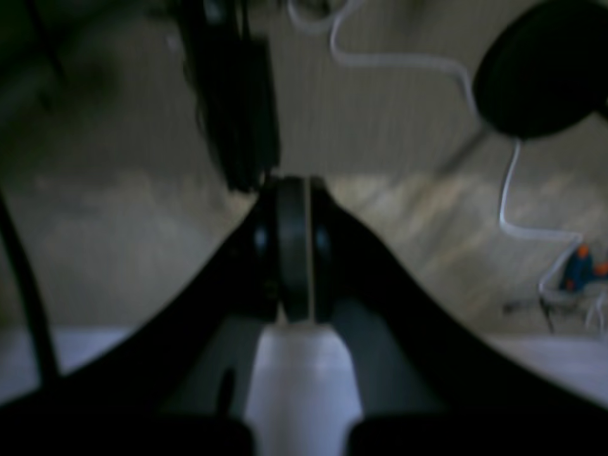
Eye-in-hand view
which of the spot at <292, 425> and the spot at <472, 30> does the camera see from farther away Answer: The spot at <292, 425>
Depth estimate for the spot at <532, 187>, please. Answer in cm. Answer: Approx. 71.0 cm
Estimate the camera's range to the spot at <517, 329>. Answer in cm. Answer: Approx. 106.1 cm
